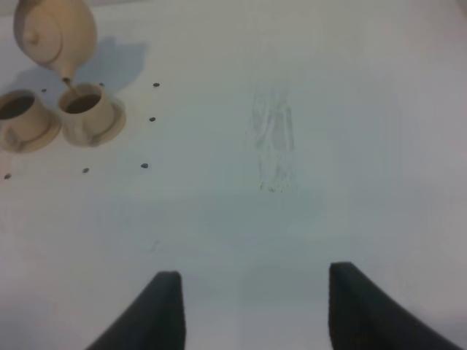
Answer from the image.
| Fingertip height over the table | 23.2 cm |
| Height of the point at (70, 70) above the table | 8.0 cm |
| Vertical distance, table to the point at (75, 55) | 9.2 cm |
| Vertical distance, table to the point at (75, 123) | 3.7 cm |
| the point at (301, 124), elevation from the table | 0.0 cm |
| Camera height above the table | 34.4 cm |
